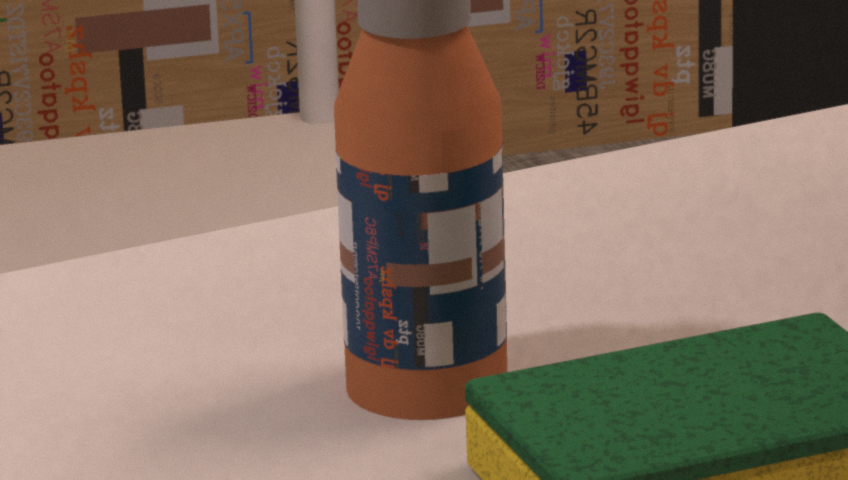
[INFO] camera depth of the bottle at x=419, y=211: 91 centimeters
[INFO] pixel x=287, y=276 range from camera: 103 centimeters
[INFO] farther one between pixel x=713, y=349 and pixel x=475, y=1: pixel x=475, y=1
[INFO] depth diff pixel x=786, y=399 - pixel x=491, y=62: -271 centimeters
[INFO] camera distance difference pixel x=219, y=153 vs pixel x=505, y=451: 150 centimeters
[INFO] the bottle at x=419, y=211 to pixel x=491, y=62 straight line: 268 centimeters
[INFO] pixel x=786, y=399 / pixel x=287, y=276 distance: 20 centimeters
